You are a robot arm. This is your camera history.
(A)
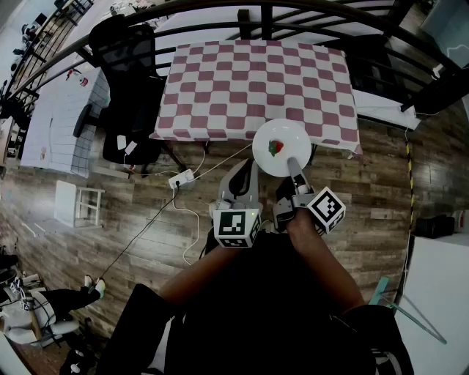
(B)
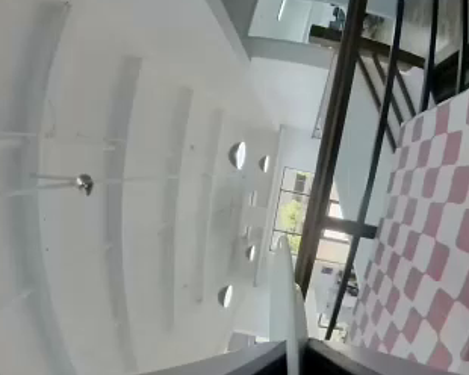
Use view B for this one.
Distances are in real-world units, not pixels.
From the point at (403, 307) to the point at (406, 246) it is 18.0 centimeters.
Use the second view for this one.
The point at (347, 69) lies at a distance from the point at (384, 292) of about 88.7 centimeters.
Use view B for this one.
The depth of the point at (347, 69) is 83.6 centimeters.
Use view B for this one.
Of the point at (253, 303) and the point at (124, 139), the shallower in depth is the point at (124, 139).
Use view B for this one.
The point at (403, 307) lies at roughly 43.7 centimeters from the camera.
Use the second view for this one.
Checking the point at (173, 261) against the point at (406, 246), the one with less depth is the point at (406, 246).
